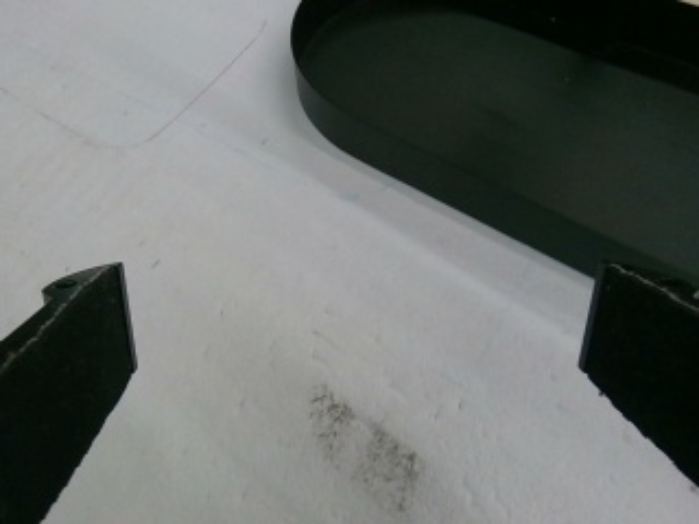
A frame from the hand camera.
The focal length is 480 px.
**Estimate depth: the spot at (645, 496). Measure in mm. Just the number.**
180

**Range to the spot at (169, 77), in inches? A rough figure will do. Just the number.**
11

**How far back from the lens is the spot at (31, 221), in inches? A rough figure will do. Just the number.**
9

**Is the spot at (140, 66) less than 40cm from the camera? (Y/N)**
Y

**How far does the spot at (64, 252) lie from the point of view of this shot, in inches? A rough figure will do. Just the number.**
9

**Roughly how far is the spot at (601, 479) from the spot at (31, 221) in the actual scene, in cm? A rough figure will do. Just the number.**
28

